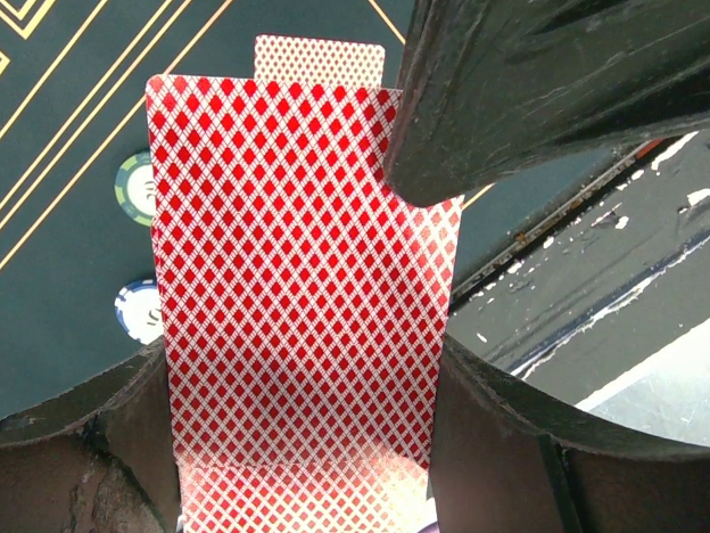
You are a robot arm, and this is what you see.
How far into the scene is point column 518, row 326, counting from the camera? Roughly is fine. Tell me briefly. Depth: 13 in.
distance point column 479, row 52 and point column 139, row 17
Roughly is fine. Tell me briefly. About 8 in.
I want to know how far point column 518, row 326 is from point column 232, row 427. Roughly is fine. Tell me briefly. Just about 10 in.
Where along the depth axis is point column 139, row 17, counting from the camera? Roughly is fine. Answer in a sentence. That's 9 in.
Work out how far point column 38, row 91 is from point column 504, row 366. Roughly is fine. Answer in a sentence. I'd say 12 in.
